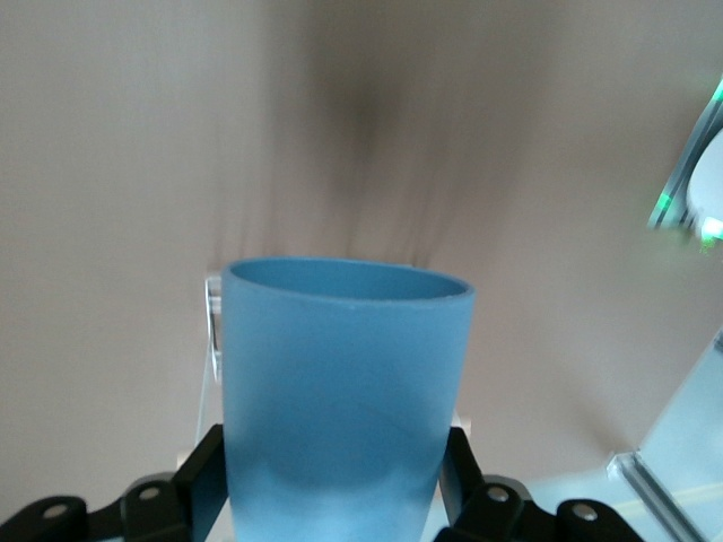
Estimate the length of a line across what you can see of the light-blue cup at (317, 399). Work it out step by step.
Physical size ≈ 6.6 cm
Edge pixels: (224, 399), (454, 399)
Size in pixels = 454 - 224 = 230 px
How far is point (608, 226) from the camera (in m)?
0.529
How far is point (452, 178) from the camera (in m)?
0.447
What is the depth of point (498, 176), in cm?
45.8
